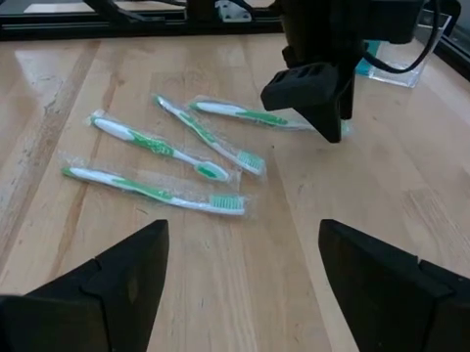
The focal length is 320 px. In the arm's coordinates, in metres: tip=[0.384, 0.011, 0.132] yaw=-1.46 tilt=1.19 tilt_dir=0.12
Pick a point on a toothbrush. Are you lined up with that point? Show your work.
Toothbrush: pixel (225, 204)
Spot straight below the gripper: below the image
Gap right in the image ≈ -0.004 m
Gap up in the image ≈ 0.119 m
Image right, in the arm's axes = (cos(yaw), sin(yaw)) = (cos(-1.46), sin(-1.46)) = (0.111, -0.994)
Image up, in the arm's axes = (-sin(yaw), cos(yaw)) = (0.994, 0.111)
Move = gap right × image right + gap up × image up = -0.004 × (0.111, -0.994) + 0.119 × (0.994, 0.111) = (0.118, 0.017) m
Goal = tip + move = (0.384, 0.011) + (0.118, 0.017) = (0.502, 0.028) m
Distance to move = √(0.118² + 0.017²) = 0.119 m
Lined up (within 0.02 m)? 0.119 ≥ 0.02, so no
